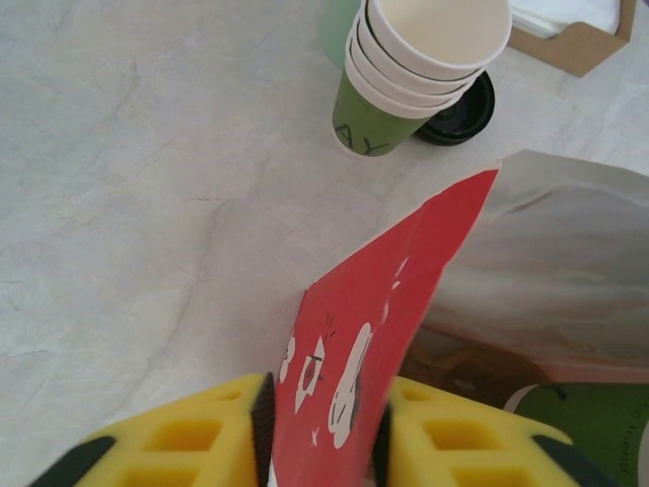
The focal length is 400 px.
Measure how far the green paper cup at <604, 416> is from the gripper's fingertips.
About 15.0 centimetres
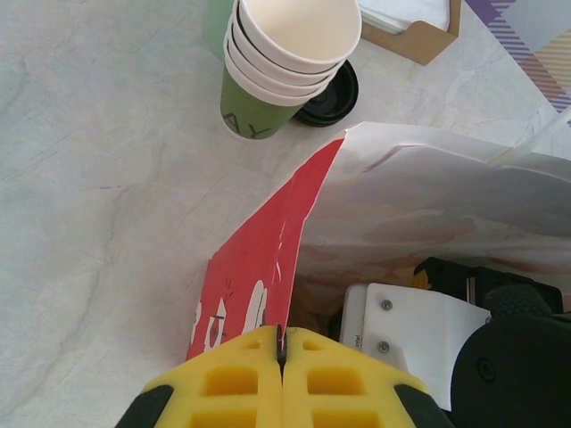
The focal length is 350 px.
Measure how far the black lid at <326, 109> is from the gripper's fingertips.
About 33.6 centimetres
